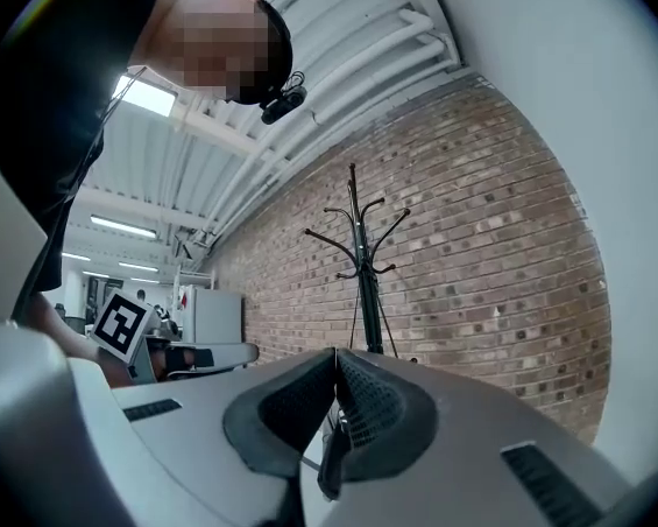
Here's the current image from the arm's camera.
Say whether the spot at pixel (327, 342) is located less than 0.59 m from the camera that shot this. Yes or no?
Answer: no
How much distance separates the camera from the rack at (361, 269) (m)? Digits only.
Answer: 0.585
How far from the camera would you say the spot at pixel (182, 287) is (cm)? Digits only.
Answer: 241.9
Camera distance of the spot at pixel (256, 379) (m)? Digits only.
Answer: 0.065
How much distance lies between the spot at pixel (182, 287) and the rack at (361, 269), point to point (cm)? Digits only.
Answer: 314.4
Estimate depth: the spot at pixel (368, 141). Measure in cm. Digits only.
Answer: 107.2
